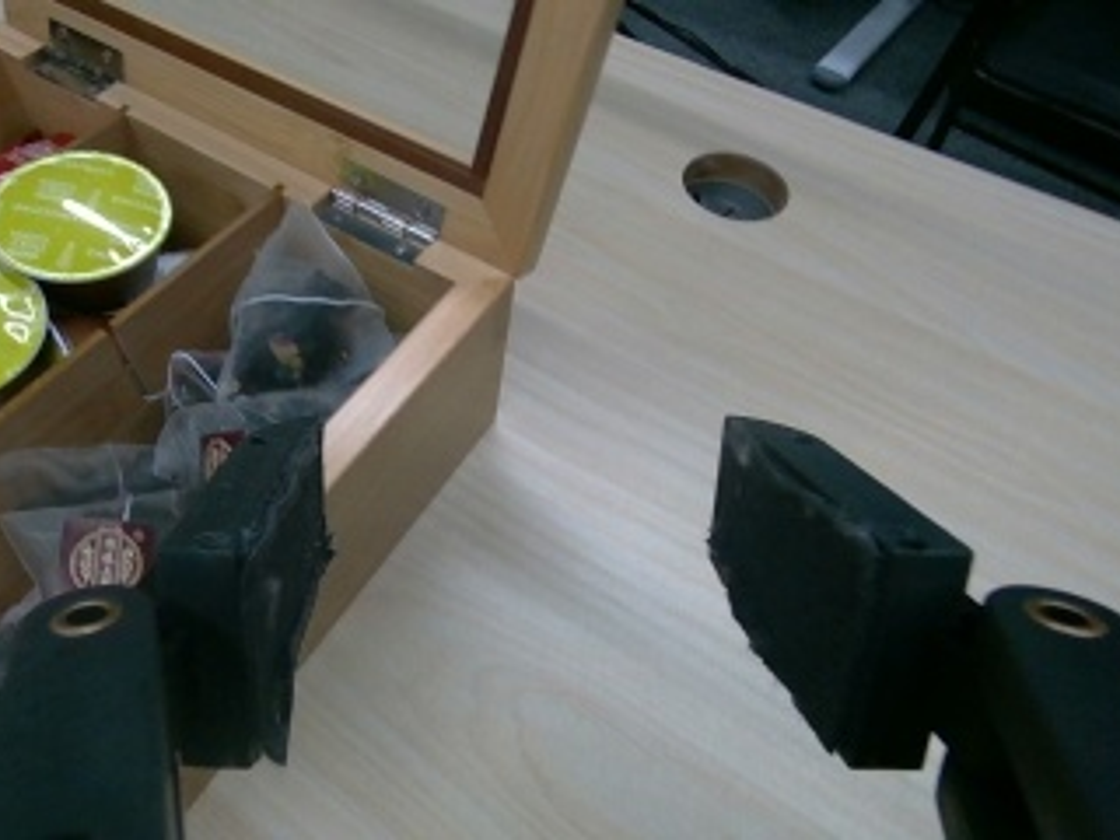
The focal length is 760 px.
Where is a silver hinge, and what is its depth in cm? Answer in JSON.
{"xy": [369, 208], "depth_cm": 23.3}
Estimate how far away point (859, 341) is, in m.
0.308
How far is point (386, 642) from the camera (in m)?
0.234
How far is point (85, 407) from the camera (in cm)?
20.8
